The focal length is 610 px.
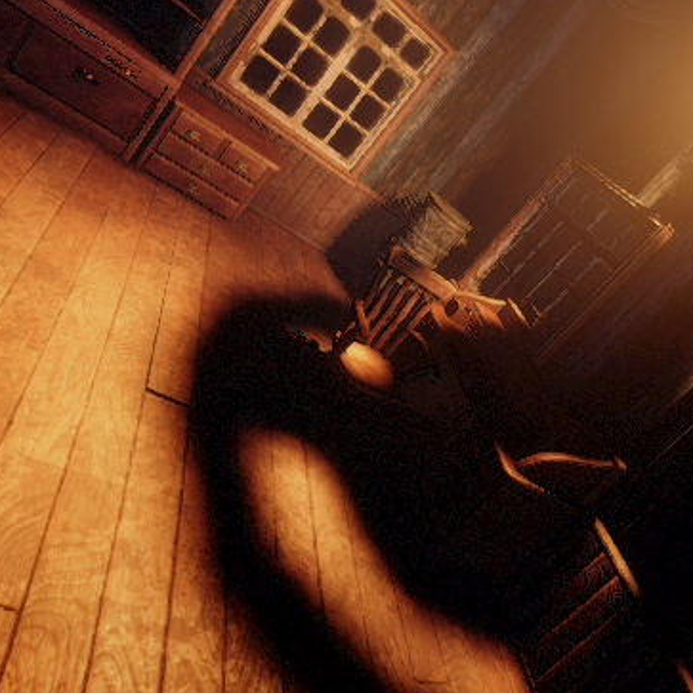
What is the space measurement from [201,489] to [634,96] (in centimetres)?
462

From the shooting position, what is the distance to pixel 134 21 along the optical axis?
205 inches

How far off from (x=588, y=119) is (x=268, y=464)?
13.8 feet

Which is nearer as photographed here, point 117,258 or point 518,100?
point 117,258

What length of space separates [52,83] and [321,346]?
282cm

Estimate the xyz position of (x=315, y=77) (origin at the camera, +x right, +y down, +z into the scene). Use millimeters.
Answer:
(-749, -7268, 16223)

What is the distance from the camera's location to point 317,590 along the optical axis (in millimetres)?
3084

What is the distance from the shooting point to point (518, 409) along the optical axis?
4121mm

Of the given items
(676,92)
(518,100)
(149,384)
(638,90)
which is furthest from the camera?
(518,100)

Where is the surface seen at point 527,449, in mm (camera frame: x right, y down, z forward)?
(1129, 626, 3682)

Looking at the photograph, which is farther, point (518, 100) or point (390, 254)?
point (518, 100)

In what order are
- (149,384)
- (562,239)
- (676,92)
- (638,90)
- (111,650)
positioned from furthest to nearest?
(562,239) > (638,90) > (676,92) > (149,384) > (111,650)

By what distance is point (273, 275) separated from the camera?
5424 millimetres

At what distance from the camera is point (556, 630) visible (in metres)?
3.47

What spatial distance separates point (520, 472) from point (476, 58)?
421 centimetres

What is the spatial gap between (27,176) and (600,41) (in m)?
5.18

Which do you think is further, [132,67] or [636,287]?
[132,67]

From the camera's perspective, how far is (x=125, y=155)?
5234mm

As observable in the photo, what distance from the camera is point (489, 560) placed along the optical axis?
3.72m

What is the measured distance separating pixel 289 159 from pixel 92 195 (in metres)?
2.06

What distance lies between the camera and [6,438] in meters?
2.71

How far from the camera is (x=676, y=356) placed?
3.53 meters

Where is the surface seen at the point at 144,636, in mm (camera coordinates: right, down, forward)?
(-694, 1026, 2437)
